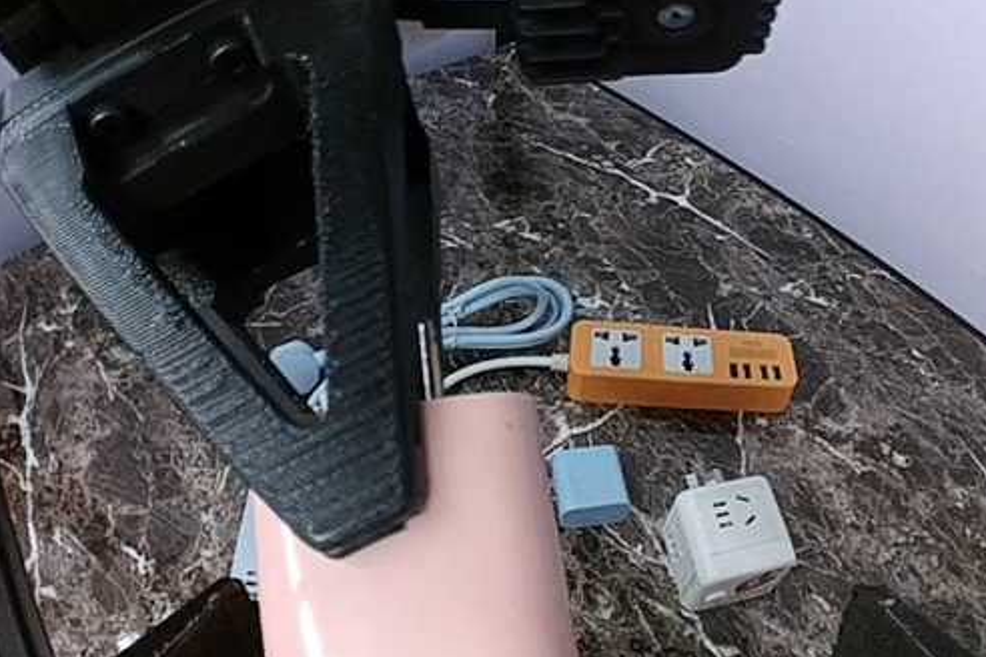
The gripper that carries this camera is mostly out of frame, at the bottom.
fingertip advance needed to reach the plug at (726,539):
18.6 centimeters
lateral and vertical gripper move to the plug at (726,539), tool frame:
9.2 centimeters to the right, 18.2 centimeters down
